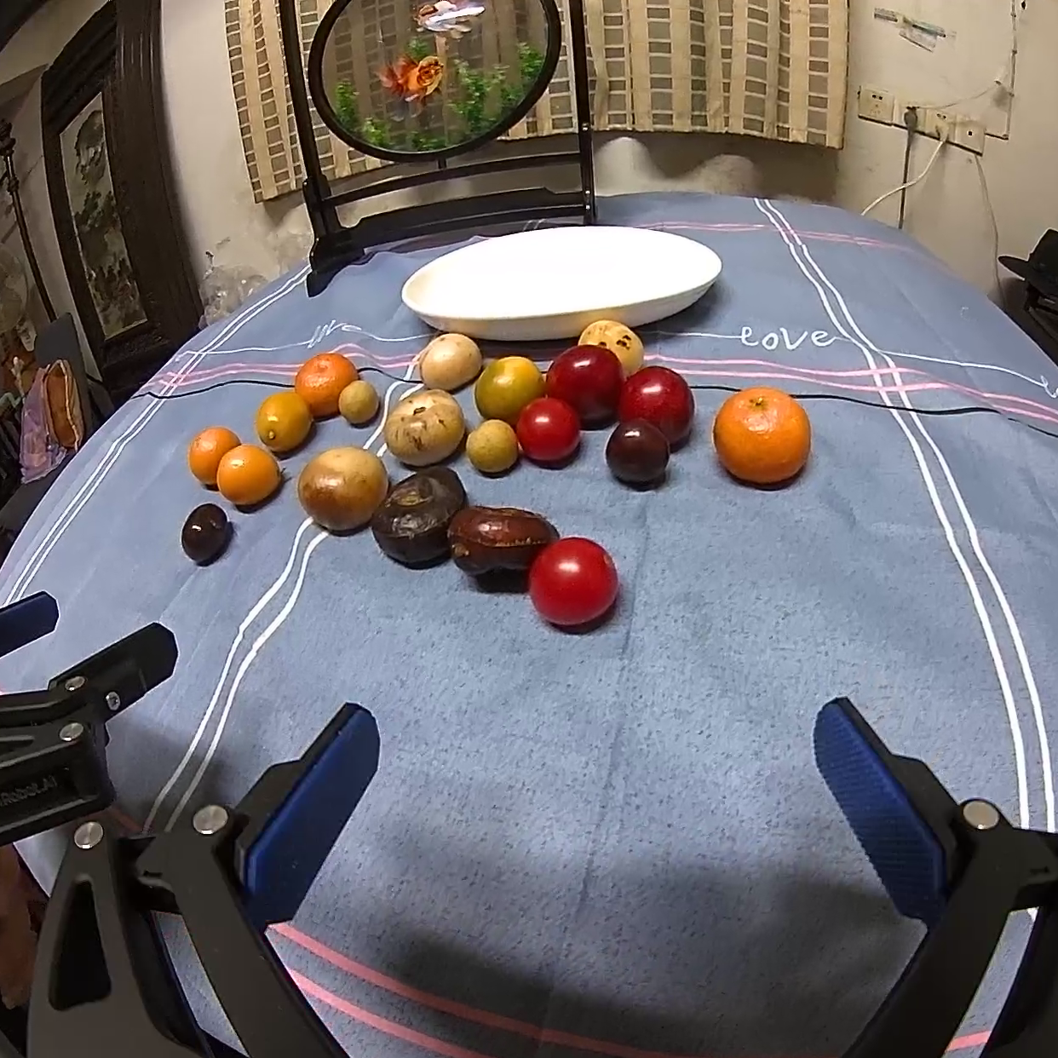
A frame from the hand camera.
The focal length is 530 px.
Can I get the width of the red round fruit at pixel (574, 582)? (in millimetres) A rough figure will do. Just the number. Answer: 31
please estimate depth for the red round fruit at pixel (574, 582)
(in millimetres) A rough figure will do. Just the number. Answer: 177
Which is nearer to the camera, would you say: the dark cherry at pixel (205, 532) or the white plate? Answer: dark cherry
